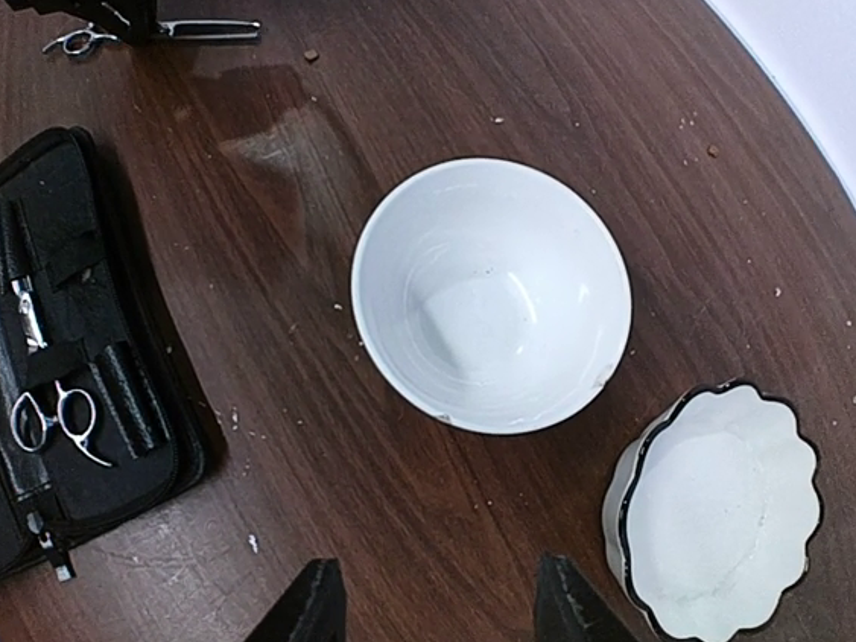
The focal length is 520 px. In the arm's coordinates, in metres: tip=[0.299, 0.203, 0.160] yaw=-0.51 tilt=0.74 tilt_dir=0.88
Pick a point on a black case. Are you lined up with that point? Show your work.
Black case: at (14, 507)
Spot straight below the gripper: (387, 516)
Gap right in the image ≈ -0.198 m
Gap up in the image ≈ -0.015 m
Image right, in the arm's axes = (cos(yaw), sin(yaw)) = (cos(-0.51), sin(-0.51)) = (0.873, -0.488)
Image up, in the arm's axes = (-sin(yaw), cos(yaw)) = (0.488, 0.873)
Move = gap right × image right + gap up × image up = -0.198 × (0.873, -0.488) + (-0.015) × (0.488, 0.873) = (-0.180, 0.084) m
New position = tip + move = (0.299, 0.203) + (-0.180, 0.084) = (0.119, 0.287) m
Length of the move = √((-0.180)² + 0.084²) = 0.199 m
Lined up (within 0.02 m)? 0.199 ≥ 0.02, so no
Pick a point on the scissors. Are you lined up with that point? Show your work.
Scissors: at (34, 425)
Spot straight below the gripper: (387, 516)
Gap right in the image ≈ -0.186 m
Gap up in the image ≈ 0.031 m
Image right, in the arm's axes = (cos(yaw), sin(yaw)) = (cos(-0.51), sin(-0.51)) = (0.873, -0.488)
Image up, in the arm's axes = (-sin(yaw), cos(yaw)) = (0.488, 0.873)
Move = gap right × image right + gap up × image up = -0.186 × (0.873, -0.488) + 0.031 × (0.488, 0.873) = (-0.147, 0.118) m
New position = tip + move = (0.299, 0.203) + (-0.147, 0.118) = (0.152, 0.321) m
Length of the move = √((-0.147)² + 0.118²) = 0.189 m
Lined up (within 0.02 m)? 0.189 ≥ 0.02, so no
